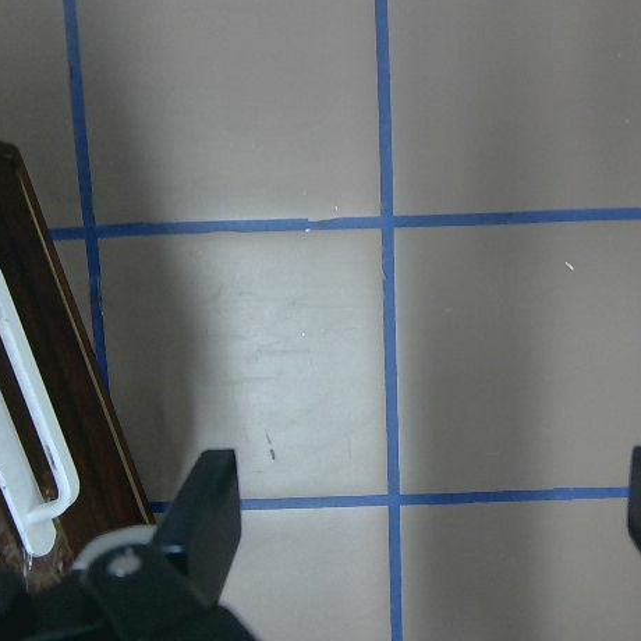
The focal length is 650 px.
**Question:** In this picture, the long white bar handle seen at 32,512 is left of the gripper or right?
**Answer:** Left

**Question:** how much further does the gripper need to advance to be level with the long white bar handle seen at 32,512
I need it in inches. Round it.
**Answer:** 7 inches

